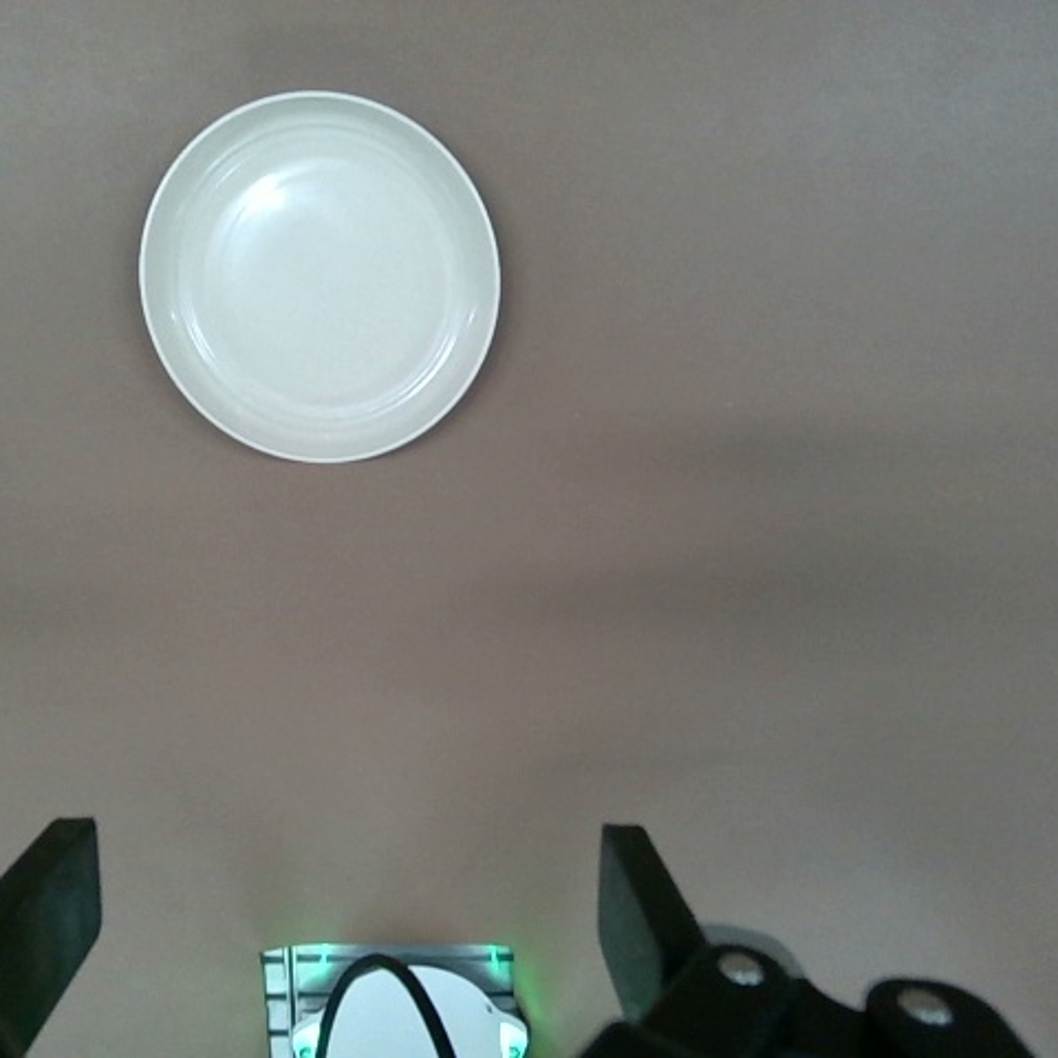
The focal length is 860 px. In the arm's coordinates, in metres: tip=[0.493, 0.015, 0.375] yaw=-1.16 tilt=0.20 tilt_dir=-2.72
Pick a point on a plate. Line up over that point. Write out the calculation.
Plate: pixel (322, 265)
Going straight down, the gripper lands at: (386, 446)
Gap right in the image ≈ -0.034 m
Gap up in the image ≈ 0.102 m
Image right, in the arm's axes = (cos(yaw), sin(yaw)) = (cos(-1.16), sin(-1.16)) = (0.399, -0.917)
Image up, in the arm's axes = (-sin(yaw), cos(yaw)) = (0.917, 0.399)
Move = gap right × image right + gap up × image up = -0.034 × (0.399, -0.917) + 0.102 × (0.917, 0.399) = (0.080, 0.072) m
Target = tip + move = (0.493, 0.015) + (0.080, 0.072) = (0.573, 0.087) m
Length of the move = √(0.080² + 0.072²) = 0.108 m
Lined up before the move (within 0.02 m)? 0.108 ≥ 0.02, so no
